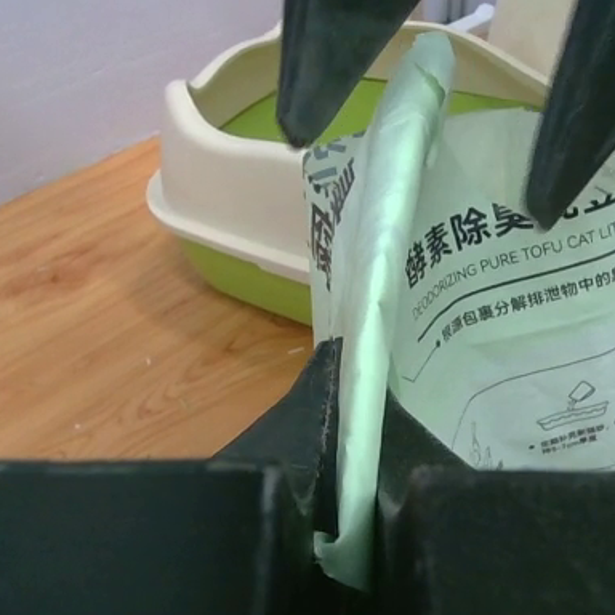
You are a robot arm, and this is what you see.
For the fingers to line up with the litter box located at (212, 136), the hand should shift 3.6 inches left.
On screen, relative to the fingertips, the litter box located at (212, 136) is higher.
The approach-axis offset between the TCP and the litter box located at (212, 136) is 9.3 inches.
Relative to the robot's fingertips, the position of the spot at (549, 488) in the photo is lower.
